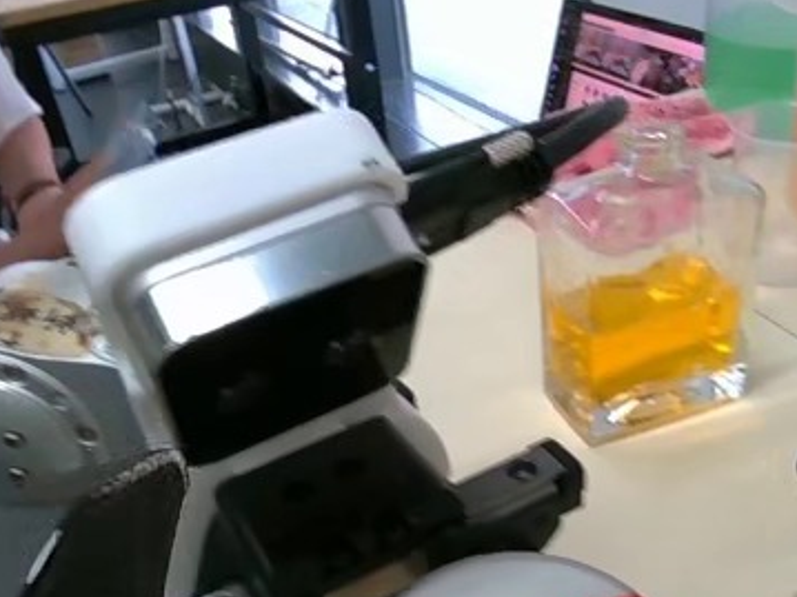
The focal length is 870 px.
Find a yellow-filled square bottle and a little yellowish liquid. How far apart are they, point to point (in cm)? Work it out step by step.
Yellow-filled square bottle: pixel (649, 236), depth ≈ 38.9 cm
Little yellowish liquid: pixel (644, 334), depth ≈ 40.7 cm
Gap across the image ≈ 4.2 cm
Depth gap = 40.7 - 38.9 = 1.8 cm
Straight-line distance = √(gap across the image² + depth gap²) = √(4.2² + 1.8²) = 4.6 cm
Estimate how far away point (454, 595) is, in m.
0.102
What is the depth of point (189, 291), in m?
0.108
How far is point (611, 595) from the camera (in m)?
0.100
